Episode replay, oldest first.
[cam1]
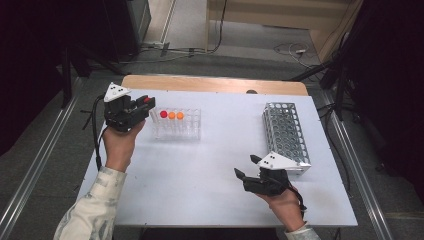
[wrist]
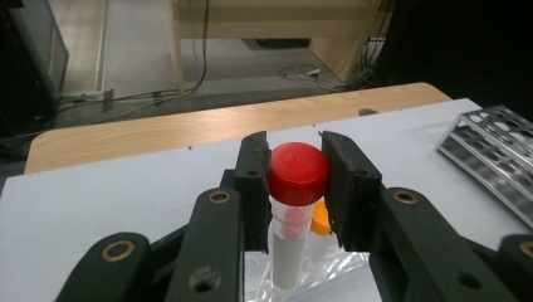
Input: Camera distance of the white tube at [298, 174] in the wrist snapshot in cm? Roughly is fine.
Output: About 10 cm.
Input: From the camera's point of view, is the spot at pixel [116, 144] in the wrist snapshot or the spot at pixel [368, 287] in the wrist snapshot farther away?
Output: The spot at pixel [116, 144] in the wrist snapshot.
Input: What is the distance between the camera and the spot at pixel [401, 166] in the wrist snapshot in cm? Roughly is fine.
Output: About 40 cm.
